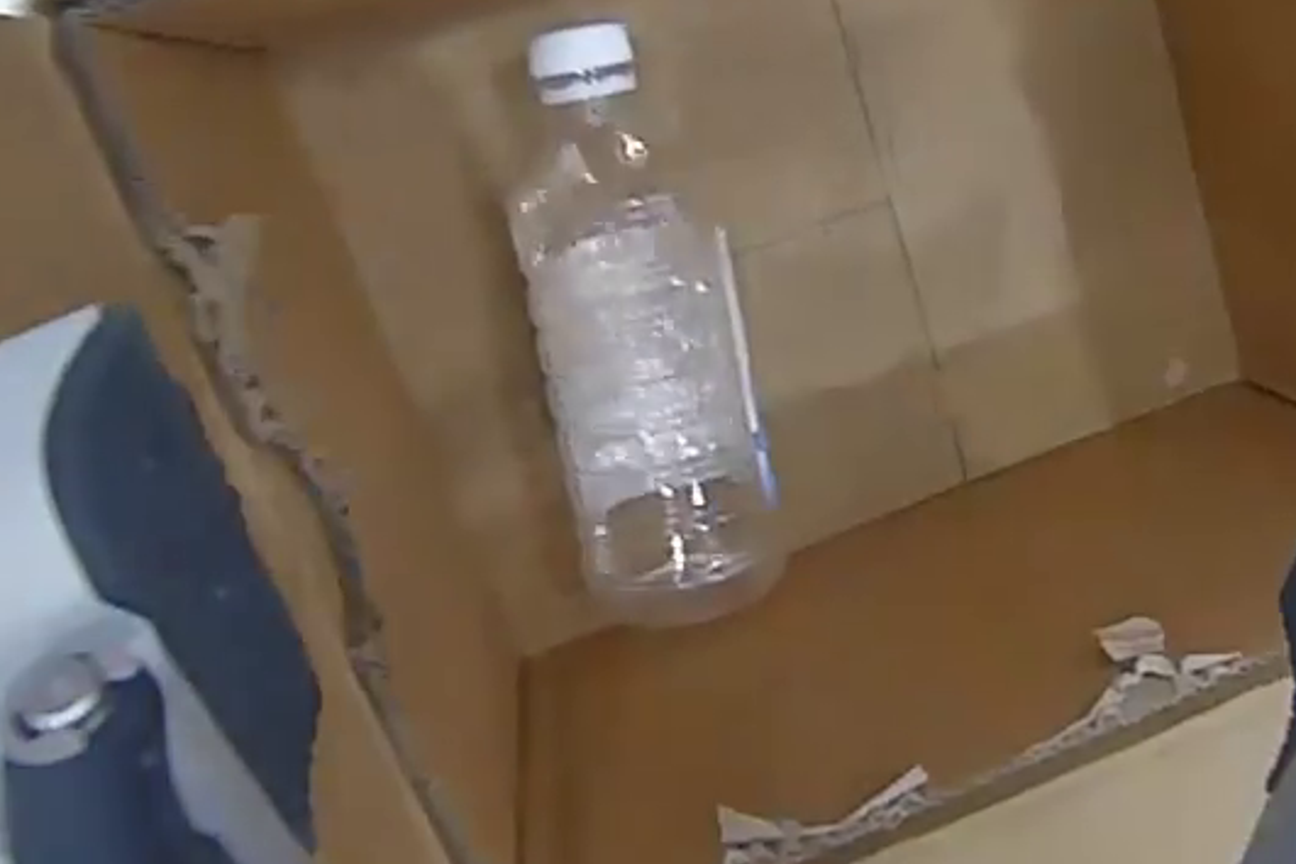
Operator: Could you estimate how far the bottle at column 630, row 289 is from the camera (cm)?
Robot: 36.0 cm.
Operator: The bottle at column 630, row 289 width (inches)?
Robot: 2.5 in.
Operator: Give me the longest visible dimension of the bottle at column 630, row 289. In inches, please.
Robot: 7.3 in.
